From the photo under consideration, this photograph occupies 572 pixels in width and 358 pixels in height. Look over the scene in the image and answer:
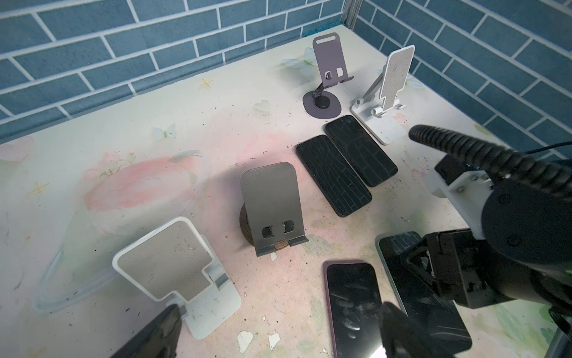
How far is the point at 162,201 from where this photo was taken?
304 mm

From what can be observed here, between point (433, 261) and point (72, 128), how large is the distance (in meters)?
0.567

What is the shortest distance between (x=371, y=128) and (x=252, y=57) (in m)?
0.318

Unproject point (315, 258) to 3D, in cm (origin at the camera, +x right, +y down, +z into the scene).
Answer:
(5.2, 9.0, 28.8)

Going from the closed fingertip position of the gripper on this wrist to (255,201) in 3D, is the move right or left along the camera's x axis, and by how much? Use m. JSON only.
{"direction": "left", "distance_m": 0.028}

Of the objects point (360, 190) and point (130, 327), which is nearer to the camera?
point (130, 327)

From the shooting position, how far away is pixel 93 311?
0.782 feet

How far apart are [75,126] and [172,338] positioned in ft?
1.443

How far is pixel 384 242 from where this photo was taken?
11.96 inches

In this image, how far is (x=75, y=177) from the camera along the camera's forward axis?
12.20 inches

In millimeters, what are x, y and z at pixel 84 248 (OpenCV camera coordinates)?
(-261, 71, 267)

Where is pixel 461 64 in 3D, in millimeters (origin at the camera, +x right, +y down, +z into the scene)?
(437, -287, 481)

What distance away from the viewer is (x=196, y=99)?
0.402 m

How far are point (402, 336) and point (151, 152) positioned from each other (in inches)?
15.36

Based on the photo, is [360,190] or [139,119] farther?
[139,119]

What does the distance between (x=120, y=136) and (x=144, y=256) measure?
0.933 feet

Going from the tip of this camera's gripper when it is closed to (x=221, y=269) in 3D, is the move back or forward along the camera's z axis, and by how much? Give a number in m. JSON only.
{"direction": "forward", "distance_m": 0.133}

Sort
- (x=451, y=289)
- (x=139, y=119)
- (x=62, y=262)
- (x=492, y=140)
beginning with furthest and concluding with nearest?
(x=492, y=140)
(x=139, y=119)
(x=62, y=262)
(x=451, y=289)

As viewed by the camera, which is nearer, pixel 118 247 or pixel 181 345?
pixel 181 345

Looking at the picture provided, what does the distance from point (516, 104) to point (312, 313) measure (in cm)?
60.6

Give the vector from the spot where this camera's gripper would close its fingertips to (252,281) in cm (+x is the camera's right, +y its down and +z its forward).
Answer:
(-3.6, 6.1, 17.1)

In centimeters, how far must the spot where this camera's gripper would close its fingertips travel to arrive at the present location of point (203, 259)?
13.3

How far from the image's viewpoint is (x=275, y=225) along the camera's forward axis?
0.248 metres

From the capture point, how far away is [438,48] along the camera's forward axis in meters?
0.500

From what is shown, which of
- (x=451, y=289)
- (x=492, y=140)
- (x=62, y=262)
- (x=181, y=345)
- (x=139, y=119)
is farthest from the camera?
(x=492, y=140)

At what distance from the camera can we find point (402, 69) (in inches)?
14.06

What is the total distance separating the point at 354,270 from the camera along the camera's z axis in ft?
0.909
